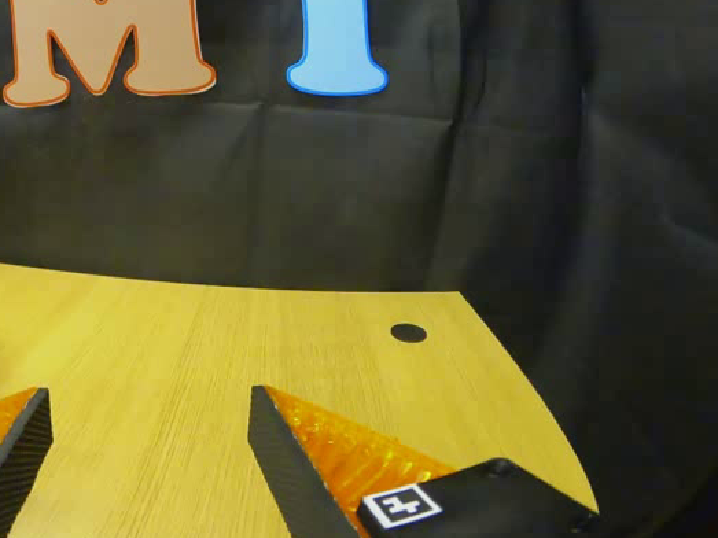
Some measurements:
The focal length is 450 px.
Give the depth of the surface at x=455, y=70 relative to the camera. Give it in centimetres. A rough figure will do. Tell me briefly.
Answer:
The range from the camera to the surface at x=455, y=70 is 67 centimetres.
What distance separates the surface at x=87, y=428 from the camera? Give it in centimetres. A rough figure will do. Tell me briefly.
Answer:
From where the picture was taken, the surface at x=87, y=428 is about 35 centimetres away.
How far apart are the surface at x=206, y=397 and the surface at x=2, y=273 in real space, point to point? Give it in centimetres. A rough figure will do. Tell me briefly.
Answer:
Straight-line distance, the surface at x=206, y=397 to the surface at x=2, y=273: 48 centimetres.
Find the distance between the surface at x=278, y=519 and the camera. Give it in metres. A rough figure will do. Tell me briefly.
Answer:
From the viewpoint of this photo, the surface at x=278, y=519 is 0.32 metres away.
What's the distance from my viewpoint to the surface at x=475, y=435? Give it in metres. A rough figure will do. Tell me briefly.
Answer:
The camera is separated from the surface at x=475, y=435 by 0.47 metres.
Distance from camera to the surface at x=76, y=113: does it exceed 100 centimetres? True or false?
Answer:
false
